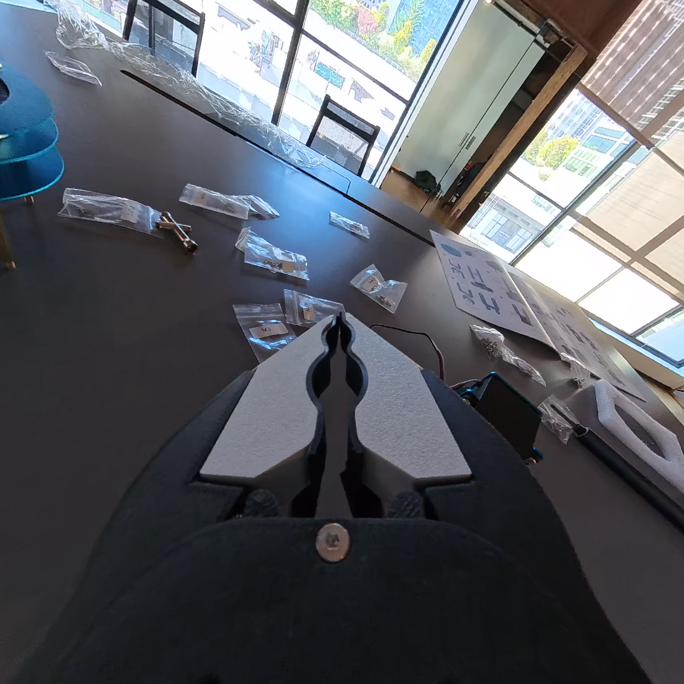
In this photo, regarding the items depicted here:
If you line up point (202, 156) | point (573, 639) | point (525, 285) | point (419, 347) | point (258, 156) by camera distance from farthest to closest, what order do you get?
point (525, 285) → point (258, 156) → point (202, 156) → point (419, 347) → point (573, 639)

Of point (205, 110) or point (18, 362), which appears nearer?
point (18, 362)

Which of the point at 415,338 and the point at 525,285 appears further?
the point at 525,285

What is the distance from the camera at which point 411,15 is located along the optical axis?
7.984 feet

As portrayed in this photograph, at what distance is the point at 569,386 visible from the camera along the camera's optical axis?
39.8 centimetres

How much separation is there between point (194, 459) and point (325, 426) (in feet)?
0.407

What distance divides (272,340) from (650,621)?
329mm

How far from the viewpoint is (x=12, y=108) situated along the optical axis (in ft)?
0.442

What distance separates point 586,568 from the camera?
0.204m

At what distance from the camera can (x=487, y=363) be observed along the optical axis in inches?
13.31

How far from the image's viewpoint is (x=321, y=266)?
0.313 meters

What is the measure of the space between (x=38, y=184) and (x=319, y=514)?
0.738ft

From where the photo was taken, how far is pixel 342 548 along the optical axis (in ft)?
0.168

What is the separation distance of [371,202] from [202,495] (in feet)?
1.930

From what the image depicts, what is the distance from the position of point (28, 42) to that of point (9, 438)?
521mm

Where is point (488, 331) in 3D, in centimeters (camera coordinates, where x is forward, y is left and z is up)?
(37.9, -19.4, 1.4)

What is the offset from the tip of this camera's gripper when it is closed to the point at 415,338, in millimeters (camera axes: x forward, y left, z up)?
(152, -79, -11)

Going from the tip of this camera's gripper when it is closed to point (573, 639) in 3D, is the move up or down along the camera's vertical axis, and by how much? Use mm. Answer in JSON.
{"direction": "down", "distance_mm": 56}

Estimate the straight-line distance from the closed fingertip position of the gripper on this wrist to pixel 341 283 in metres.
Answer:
0.164

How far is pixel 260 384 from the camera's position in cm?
9.0

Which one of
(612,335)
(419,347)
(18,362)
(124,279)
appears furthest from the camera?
(612,335)

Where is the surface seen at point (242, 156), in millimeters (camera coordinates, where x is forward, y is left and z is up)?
(417, 145, 269)

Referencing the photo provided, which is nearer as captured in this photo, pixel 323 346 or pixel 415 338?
pixel 323 346

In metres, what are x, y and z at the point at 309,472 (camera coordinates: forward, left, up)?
(0.074, 0.008, -0.034)

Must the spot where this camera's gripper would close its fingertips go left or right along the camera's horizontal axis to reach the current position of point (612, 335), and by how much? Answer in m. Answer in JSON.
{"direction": "right", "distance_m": 3.824}

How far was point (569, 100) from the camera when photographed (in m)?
2.664

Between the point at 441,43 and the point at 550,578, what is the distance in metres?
3.633
